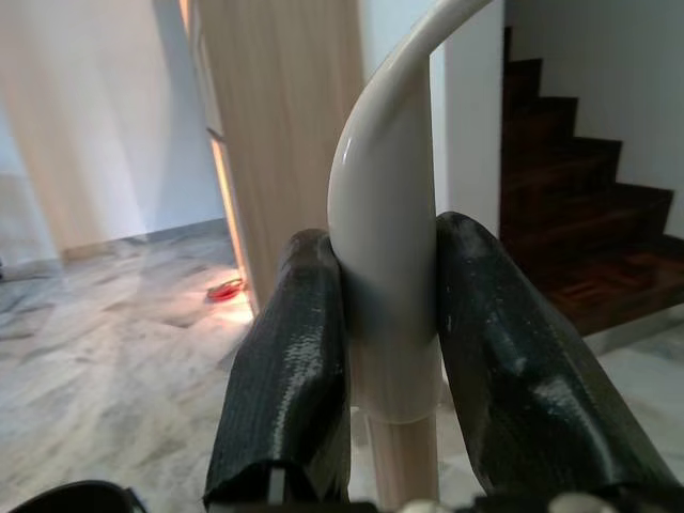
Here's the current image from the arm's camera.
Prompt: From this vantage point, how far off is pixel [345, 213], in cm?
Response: roughly 7.7 cm

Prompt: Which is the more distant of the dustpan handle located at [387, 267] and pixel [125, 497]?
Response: pixel [125, 497]

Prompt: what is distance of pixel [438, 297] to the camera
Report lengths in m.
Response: roughly 0.084 m

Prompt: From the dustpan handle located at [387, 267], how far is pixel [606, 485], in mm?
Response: roughly 59 mm

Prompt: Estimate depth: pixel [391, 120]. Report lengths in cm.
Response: roughly 6.9 cm

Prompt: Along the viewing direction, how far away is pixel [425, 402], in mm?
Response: roughly 97 mm

